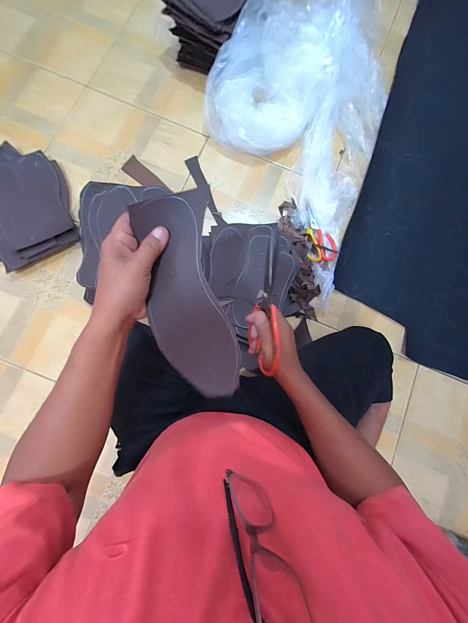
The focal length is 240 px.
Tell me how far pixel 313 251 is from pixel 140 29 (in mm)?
910

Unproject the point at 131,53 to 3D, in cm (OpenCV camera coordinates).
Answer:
(-32.2, -80.8, 75.6)

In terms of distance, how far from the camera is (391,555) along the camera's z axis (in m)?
0.205

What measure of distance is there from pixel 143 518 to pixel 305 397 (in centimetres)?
25.6

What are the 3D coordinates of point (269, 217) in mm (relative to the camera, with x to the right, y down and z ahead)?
(103, -274, 702)

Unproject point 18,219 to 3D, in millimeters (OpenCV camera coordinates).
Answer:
(-564, -242, 631)

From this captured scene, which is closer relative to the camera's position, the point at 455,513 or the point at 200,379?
the point at 200,379

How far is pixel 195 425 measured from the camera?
0.381 metres

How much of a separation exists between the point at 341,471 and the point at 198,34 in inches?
42.57

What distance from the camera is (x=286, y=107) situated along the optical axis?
697 mm

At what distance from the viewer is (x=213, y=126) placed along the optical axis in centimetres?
70.4

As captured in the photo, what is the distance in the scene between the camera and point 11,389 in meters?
0.584

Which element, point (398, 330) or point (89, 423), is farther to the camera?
point (398, 330)

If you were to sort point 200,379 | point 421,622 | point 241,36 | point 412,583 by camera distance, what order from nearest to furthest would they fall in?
point 421,622, point 412,583, point 200,379, point 241,36

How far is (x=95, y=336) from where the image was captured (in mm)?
271

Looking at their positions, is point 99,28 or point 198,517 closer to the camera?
point 198,517

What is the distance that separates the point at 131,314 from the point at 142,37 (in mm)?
1017

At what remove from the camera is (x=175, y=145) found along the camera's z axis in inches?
28.03

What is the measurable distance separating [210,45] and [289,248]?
626 mm

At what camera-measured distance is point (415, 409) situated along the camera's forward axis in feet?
2.113

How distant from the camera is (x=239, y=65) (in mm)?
683

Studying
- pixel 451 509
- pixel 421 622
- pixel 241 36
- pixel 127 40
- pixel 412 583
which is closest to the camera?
pixel 421 622

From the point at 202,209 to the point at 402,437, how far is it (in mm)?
814
